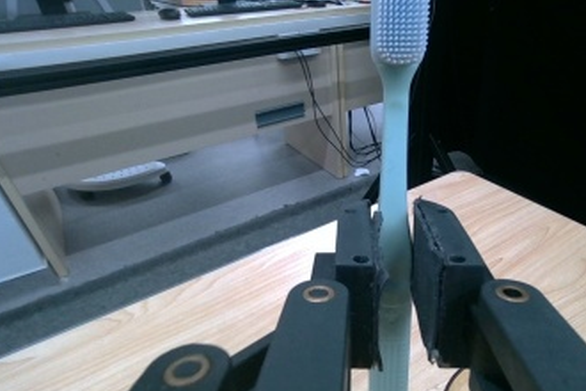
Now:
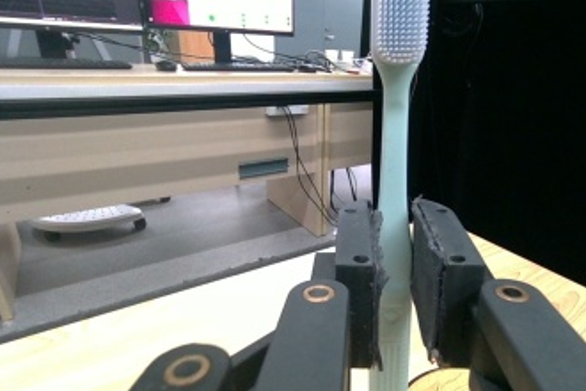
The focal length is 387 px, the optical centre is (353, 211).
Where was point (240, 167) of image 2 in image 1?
[257, 116]
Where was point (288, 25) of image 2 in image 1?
out of view
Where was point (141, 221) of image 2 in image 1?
[166, 175]
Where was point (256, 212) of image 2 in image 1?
[276, 157]
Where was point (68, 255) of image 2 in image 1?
[104, 212]
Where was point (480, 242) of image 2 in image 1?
[507, 197]
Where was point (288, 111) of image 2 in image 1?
[300, 53]
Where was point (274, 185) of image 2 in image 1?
[291, 129]
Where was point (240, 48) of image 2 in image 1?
out of view
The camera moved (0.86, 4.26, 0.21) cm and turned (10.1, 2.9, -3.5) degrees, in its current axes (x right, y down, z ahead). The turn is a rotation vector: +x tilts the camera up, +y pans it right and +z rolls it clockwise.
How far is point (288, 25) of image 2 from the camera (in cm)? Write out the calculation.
Match in image 1: out of view, so can't triangulate
Estimated depth: about 165.1 cm
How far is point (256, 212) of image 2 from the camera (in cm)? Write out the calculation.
Match in image 1: (276, 157)
Lens distortion: small
Corrected for the turn = (276, 157) rotated by (-10.1, -2.9, 3.5) degrees = (258, 220)
Shift in y = 220 - 212 = 8 px, too small to triangulate
Estimated depth: about 200.2 cm
